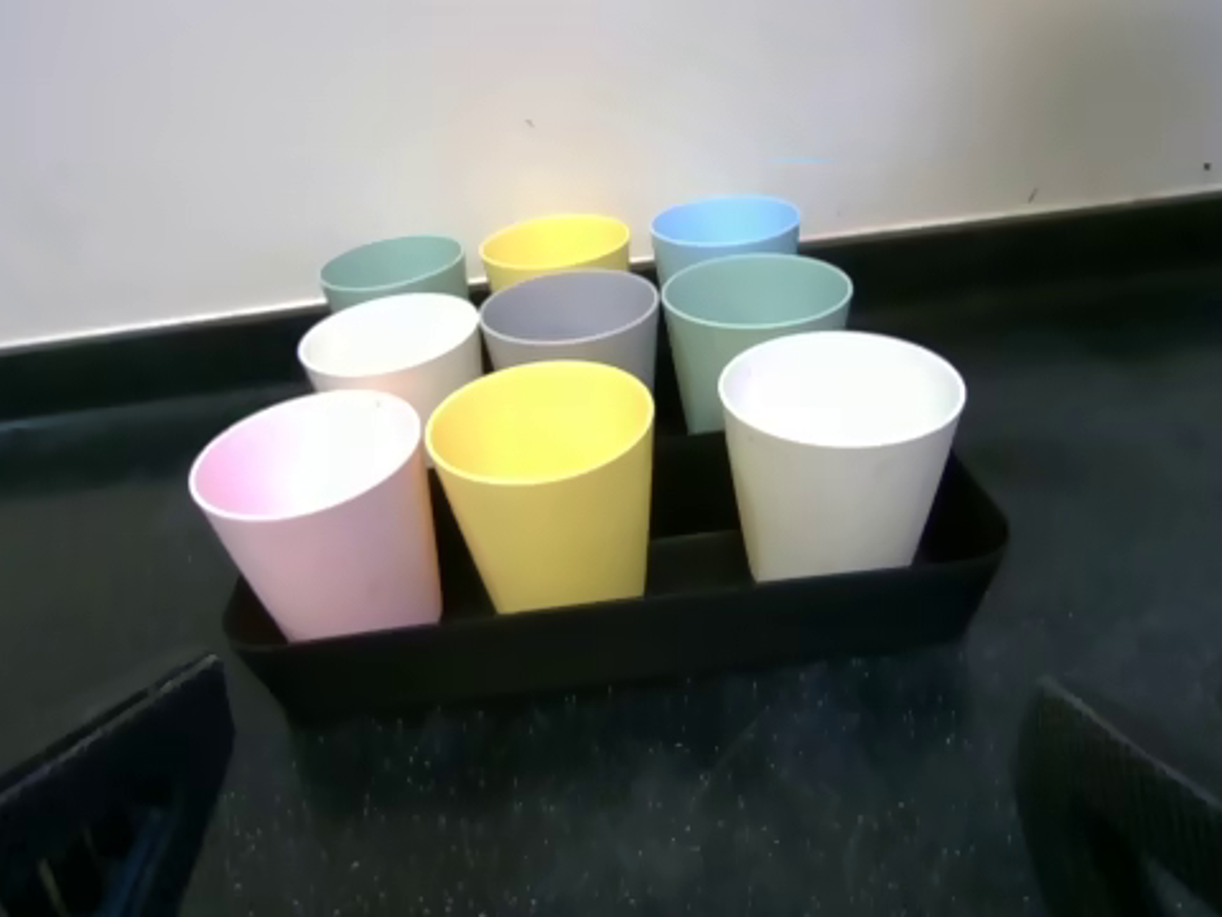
The camera sees the white cup seen at x=841, y=398 at a depth of 11.6 inches.
The pink cup seen at x=309, y=472 lies at roughly 11.3 inches from the camera.
The physical width of the pink cup seen at x=309, y=472 comes out to 2.5 inches.
From the image, the width of the white cup seen at x=841, y=398 is estimated at 2.6 inches.
The true width of the yellow cup seen at x=540, y=431 is 2.5 inches.
